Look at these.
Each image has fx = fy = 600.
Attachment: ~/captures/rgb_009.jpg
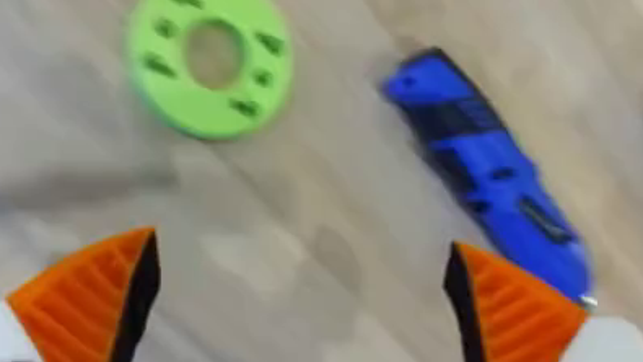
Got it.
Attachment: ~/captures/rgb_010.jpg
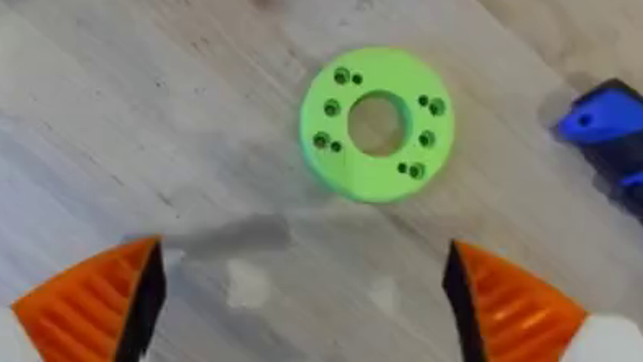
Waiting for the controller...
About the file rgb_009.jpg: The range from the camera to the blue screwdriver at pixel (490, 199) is 37.8 centimeters.
